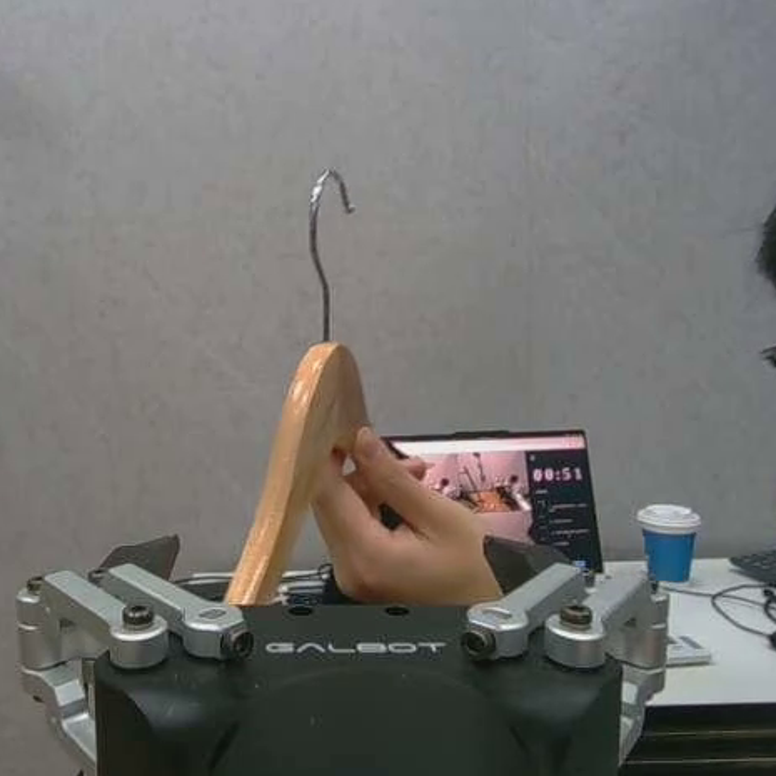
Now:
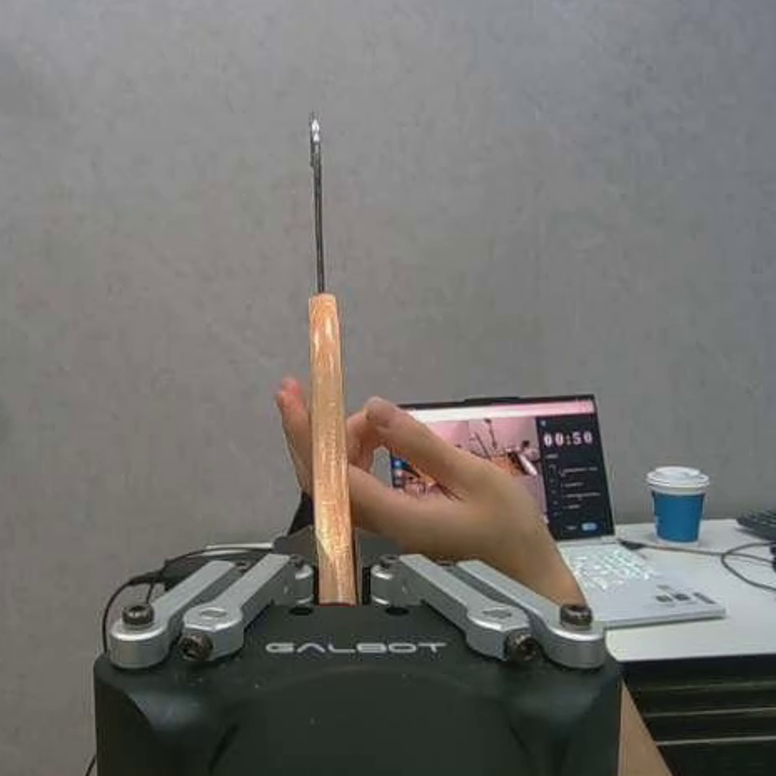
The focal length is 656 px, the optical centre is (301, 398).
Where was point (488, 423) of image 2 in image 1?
[477, 456]
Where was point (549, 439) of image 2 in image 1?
[539, 474]
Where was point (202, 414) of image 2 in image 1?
[193, 440]
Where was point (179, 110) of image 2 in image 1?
[177, 140]
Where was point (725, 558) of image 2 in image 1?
[715, 599]
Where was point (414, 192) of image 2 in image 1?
[408, 224]
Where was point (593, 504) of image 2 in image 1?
[582, 541]
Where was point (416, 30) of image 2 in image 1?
[412, 66]
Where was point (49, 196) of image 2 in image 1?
[46, 220]
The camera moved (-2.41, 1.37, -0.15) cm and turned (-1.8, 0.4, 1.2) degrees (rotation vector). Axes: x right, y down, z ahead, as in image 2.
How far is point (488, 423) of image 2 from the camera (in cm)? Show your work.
In image 1: (477, 456)
Lens distortion: small
Corrected for the turn = (477, 456) rotated by (1.8, -0.4, -1.2) degrees = (473, 432)
Disparity in x = 473 − 488 = -15 px
Pixels from centre = 473 − 301 = 172 px
Depth = (focal length × move right − pixels from centre × move ahead) ÷ disparity = (656 × (-2.41) − 172 × (-0.15)) ÷ (-15) = (-1580.96 − (-25.8)) ÷ (-15) = -1555.16 ÷ (-15) = 103.7 cm
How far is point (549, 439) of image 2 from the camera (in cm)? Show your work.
In image 1: (539, 474)
Lens distortion: small
Corrected for the turn = (539, 474) rotated by (1.8, -0.4, -1.2) degrees = (534, 448)
Disparity in x = 534 − 549 = -15 px
Pixels from centre = 534 − 301 = 233 px
Depth = (focal length × move right − pixels from centre × move ahead) ÷ disparity = (656 × (-2.41) − 233 × (-0.15)) ÷ (-15) = (-1580.96 − (-34.95)) ÷ (-15) = -1546.01 ÷ (-15) = 103.1 cm
